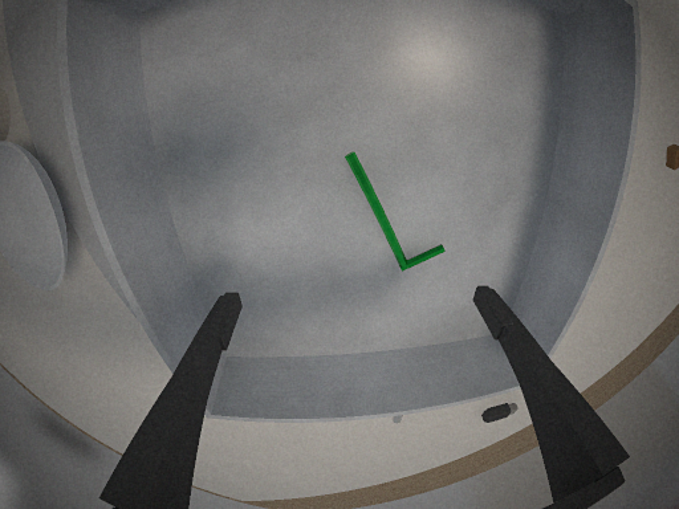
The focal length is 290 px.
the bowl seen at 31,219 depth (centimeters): 12.8
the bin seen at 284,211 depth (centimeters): 14.4
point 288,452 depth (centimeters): 32.6
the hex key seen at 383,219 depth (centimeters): 14.3
